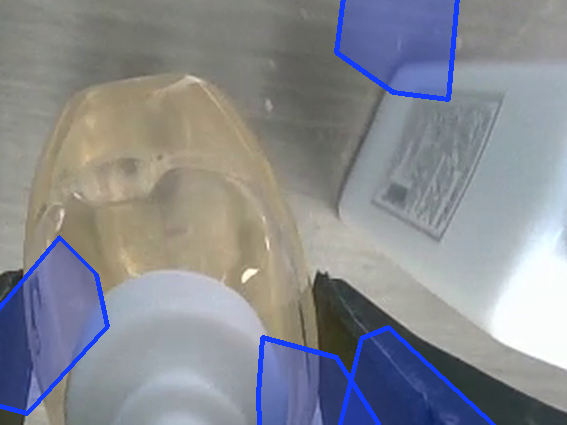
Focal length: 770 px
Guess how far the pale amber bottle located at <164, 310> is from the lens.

11.1 cm

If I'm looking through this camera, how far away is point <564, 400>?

38.5 cm

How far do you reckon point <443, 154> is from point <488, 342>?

14.7 cm

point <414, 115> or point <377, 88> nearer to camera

point <414, 115>

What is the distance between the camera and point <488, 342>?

37.3 cm

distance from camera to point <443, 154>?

25.7 cm

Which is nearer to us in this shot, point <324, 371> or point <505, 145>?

point <324, 371>

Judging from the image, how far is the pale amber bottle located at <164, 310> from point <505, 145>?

13.7 cm

